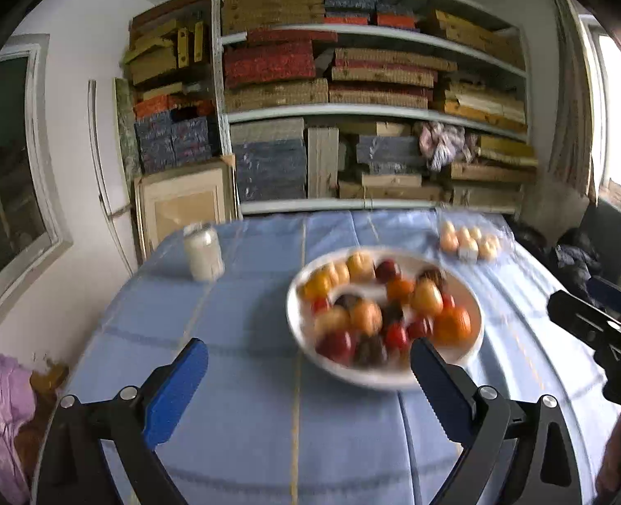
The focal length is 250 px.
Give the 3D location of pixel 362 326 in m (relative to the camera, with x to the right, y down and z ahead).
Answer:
(0.056, 0.079, 0.260)

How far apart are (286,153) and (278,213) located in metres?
0.35

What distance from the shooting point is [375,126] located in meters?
1.19

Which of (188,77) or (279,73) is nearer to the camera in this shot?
(279,73)

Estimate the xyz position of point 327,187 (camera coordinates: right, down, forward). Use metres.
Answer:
(0.097, -0.362, 1.376)

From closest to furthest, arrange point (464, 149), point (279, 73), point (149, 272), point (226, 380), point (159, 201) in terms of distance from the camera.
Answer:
point (226, 380), point (149, 272), point (279, 73), point (464, 149), point (159, 201)

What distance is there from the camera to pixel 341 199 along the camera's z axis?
4.477ft

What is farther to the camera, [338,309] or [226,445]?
[338,309]

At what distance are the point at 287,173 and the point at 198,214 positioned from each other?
1.732 feet

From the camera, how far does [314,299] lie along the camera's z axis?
12.81 inches

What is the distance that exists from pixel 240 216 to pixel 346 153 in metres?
0.71

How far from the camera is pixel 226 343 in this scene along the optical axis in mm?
295

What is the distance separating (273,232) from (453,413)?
1.756ft

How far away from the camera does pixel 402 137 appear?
3.954 ft

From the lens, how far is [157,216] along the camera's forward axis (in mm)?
1250

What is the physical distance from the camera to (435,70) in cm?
102.3

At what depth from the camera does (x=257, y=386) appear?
0.794 ft

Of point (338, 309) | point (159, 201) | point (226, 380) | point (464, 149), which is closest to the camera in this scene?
point (226, 380)

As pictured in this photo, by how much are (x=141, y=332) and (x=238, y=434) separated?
0.728ft

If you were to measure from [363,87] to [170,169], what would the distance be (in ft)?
3.75

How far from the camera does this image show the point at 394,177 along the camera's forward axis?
1.28 meters

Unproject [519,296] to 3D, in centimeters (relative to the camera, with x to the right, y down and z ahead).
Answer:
(36.6, 7.0, 32.6)

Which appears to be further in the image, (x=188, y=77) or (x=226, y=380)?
(x=188, y=77)
